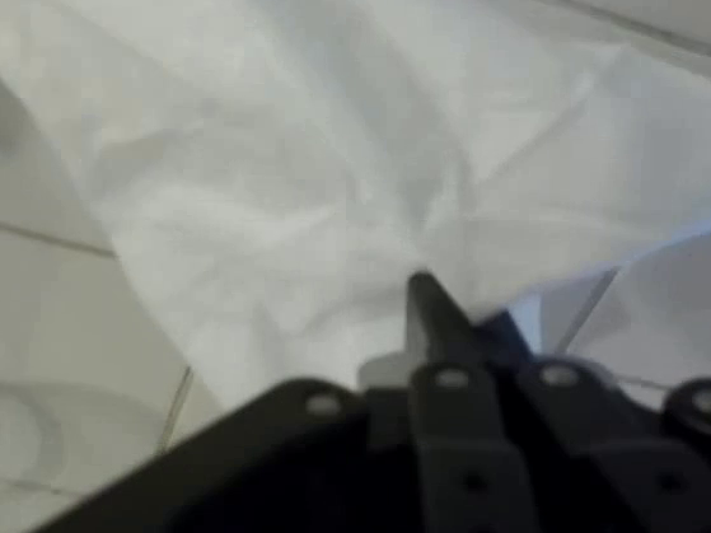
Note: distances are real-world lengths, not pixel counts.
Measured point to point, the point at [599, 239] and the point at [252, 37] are 76 mm apart.
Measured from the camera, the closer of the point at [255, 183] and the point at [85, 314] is the point at [255, 183].
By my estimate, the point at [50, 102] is 205 mm from the camera.
